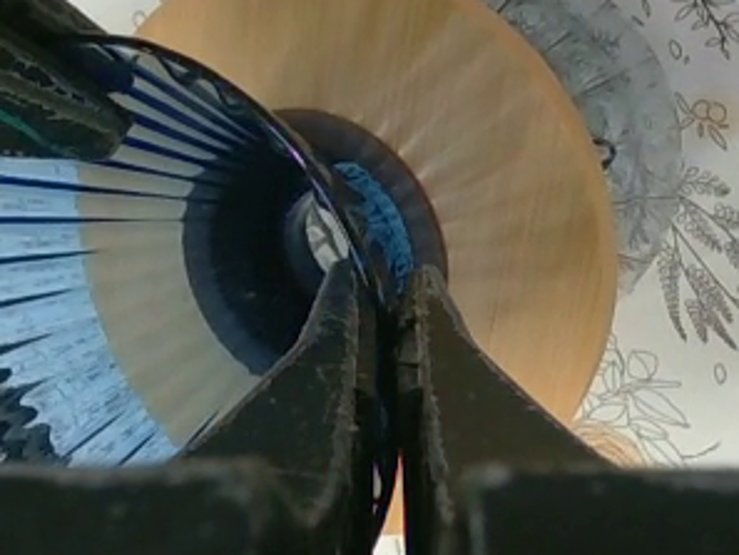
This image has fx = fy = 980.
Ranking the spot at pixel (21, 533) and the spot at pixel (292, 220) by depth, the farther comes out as the spot at pixel (292, 220).
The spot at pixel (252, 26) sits 7.4 in from the camera.
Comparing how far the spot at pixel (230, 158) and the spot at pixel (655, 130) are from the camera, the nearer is the spot at pixel (230, 158).
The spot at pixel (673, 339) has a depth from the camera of 10.9 in.
